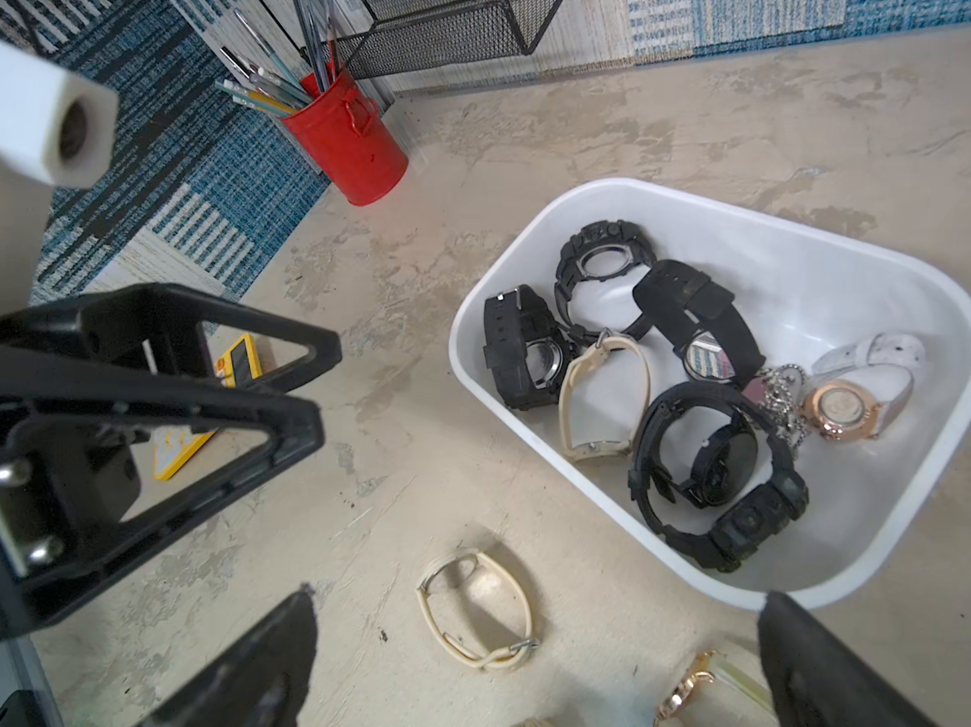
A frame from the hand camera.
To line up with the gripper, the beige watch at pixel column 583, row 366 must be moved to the left in this image.
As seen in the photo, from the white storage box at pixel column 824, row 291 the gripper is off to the left.
